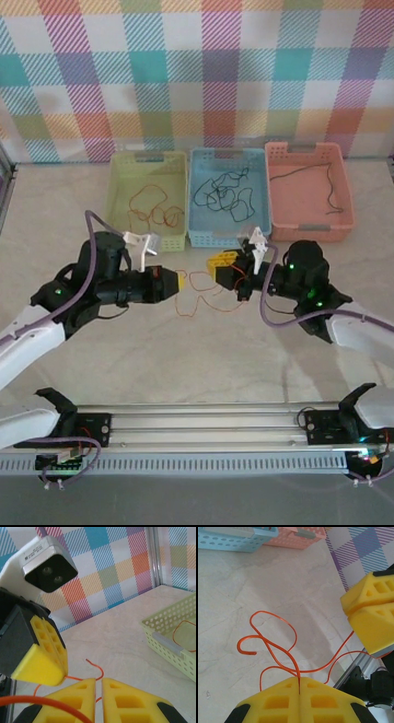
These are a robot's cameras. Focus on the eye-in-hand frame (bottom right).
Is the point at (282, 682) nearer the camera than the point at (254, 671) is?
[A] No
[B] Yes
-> B
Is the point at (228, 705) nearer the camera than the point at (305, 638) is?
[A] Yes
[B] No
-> A
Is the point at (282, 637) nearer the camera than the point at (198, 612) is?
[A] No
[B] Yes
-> A
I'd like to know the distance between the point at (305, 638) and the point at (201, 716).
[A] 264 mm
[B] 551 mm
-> A
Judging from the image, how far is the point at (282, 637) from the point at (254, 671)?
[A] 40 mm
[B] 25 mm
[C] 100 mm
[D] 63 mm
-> C
